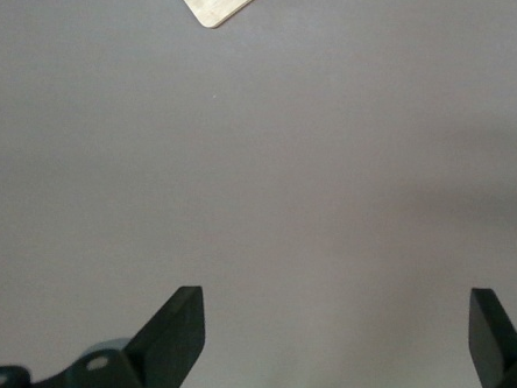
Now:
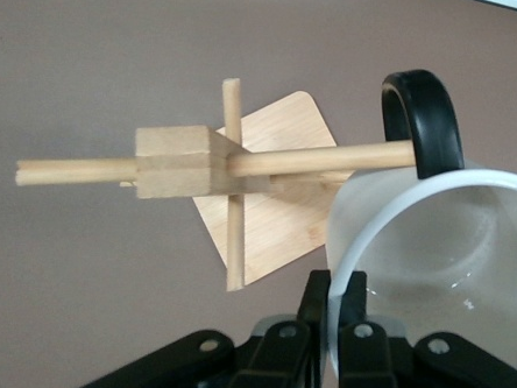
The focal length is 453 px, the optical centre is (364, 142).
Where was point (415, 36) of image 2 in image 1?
out of view
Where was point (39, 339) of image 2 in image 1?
[77, 85]
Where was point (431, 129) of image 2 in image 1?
moved
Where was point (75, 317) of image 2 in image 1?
[97, 67]
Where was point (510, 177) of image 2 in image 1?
moved
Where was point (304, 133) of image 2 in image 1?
out of view
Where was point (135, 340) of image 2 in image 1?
[143, 79]
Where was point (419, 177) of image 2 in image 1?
out of view
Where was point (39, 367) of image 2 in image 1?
[83, 104]
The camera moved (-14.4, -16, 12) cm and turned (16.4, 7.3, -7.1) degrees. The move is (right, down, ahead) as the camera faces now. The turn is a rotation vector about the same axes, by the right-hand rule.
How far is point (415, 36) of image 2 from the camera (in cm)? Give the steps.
Match in image 1: out of view, so can't triangulate
Estimated depth ≈ 52.7 cm
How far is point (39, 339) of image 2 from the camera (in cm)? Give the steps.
Match in image 1: (77, 85)
Lens distortion: small
Corrected for the turn = (77, 85) rotated by (-16.4, -7.3, 7.1) degrees = (-7, 174)
Parallax in y = 174 − 339 = -165 px
Pixels from centre = 174 − 142 = 32 px
Depth = (focal length × move down − pixels from centre × move ahead) ÷ parallax = (453 × (-16) − 32 × 12) ÷ (-165) = (-7248 − 384) ÷ (-165) = -7632 ÷ (-165) = 46.3 cm
